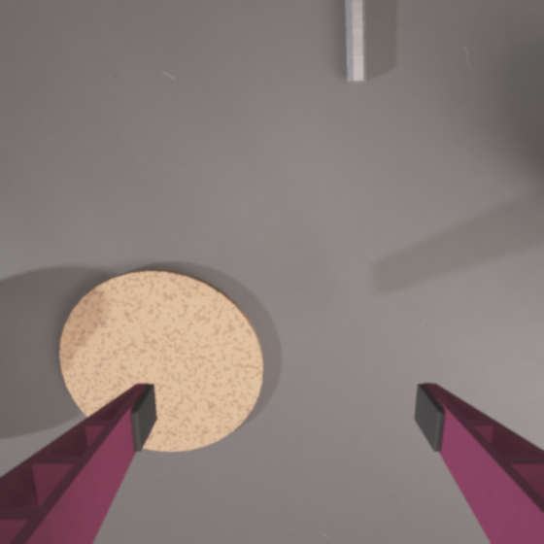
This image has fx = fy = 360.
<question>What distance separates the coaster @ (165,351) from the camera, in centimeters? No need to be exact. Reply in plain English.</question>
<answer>It's about 16 cm away.</answer>
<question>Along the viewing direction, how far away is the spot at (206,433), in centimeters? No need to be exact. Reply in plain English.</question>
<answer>That's 17 cm.</answer>
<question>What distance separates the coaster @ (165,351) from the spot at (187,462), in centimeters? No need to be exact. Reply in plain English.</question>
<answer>They're about 7 cm apart.</answer>
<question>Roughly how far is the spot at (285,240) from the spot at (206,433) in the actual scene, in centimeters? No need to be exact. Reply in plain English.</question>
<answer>Best guess: 10 cm.</answer>
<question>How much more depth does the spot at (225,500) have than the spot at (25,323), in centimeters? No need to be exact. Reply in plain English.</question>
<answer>Just about 3 cm.</answer>
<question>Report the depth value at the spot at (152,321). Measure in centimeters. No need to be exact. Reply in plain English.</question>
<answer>Roughly 16 cm from the viewpoint.</answer>
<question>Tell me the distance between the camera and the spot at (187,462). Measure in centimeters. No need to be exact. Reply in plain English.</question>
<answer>Looks like 18 cm.</answer>
